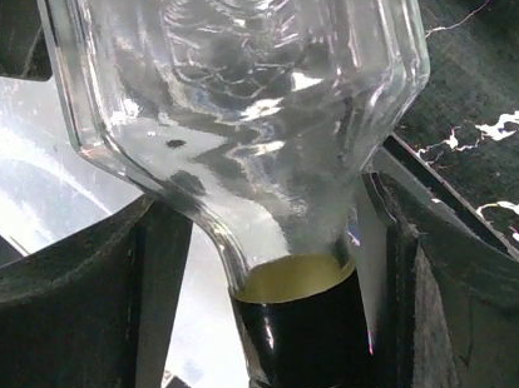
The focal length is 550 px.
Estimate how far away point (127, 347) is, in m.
0.09
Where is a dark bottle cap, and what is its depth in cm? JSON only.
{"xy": [306, 342], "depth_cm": 11.0}
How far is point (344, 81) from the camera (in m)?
0.10
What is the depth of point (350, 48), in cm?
9.7
